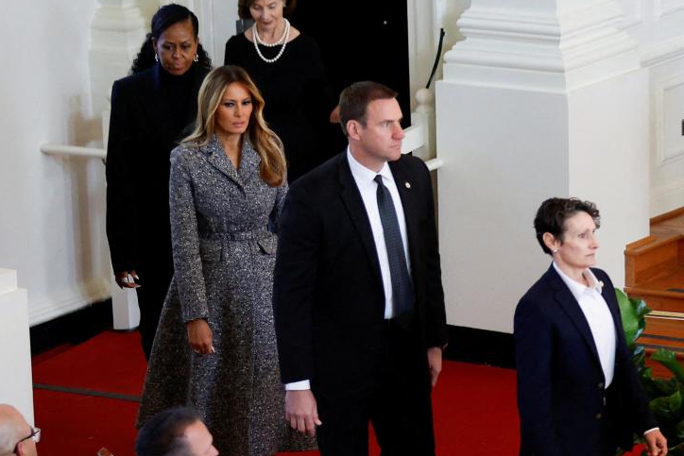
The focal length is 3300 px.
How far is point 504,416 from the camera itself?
13.4 m

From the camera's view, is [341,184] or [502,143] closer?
[341,184]

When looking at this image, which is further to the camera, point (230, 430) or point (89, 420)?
point (89, 420)

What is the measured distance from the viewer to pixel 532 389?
9078 millimetres

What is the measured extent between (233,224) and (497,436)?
8.14 feet

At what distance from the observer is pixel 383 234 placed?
9.49 m

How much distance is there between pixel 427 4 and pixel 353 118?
5.70 meters

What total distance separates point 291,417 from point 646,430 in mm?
1013

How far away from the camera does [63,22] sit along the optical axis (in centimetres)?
1562

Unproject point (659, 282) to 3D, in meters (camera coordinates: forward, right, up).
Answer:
(15.17, 1.46, -0.25)

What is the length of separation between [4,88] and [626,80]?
284cm

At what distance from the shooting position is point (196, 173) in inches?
424

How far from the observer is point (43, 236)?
51.5 ft

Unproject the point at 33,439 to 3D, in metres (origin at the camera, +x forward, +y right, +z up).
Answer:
(8.61, -0.80, -0.55)

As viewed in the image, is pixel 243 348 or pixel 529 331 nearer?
pixel 529 331

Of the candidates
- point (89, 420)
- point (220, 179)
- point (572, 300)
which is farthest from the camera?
point (89, 420)

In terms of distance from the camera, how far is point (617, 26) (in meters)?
15.5

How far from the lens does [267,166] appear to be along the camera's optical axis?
10872 millimetres

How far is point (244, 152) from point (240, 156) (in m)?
0.02

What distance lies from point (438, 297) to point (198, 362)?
1.59 m

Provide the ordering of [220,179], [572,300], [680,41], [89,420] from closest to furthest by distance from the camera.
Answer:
[572,300], [220,179], [89,420], [680,41]

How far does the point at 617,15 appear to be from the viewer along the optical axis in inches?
572

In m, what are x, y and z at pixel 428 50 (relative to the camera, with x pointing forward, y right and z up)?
(14.98, 0.39, 0.80)
